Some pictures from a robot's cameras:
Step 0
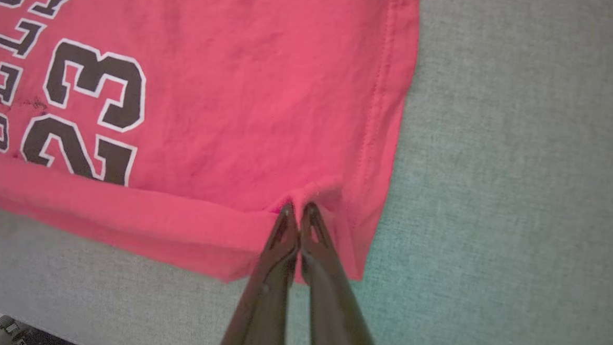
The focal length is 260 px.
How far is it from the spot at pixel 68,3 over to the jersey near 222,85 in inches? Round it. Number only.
5
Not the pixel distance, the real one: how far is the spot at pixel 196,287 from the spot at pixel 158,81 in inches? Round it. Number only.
5
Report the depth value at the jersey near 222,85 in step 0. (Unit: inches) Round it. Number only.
6
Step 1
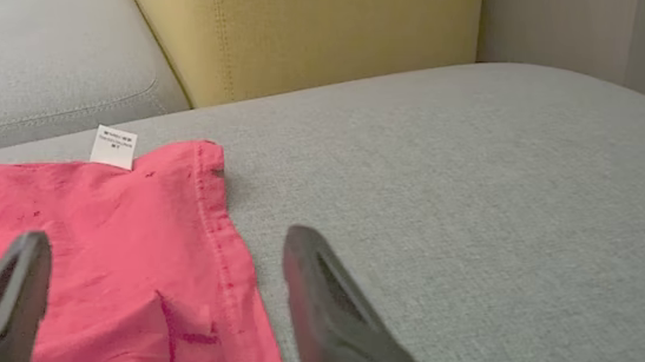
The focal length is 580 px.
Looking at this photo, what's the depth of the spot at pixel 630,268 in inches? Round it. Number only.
11
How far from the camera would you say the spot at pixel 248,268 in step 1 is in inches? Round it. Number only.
11
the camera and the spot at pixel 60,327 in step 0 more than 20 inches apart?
No
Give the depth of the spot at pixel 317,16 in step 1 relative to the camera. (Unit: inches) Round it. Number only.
24
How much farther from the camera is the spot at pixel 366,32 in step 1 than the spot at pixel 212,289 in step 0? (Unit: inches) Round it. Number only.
19
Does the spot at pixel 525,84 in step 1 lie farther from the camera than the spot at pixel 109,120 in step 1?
No
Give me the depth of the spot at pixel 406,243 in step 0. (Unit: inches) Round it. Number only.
5
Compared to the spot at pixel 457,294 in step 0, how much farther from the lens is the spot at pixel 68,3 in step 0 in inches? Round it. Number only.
1
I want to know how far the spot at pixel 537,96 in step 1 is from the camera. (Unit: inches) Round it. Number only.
18
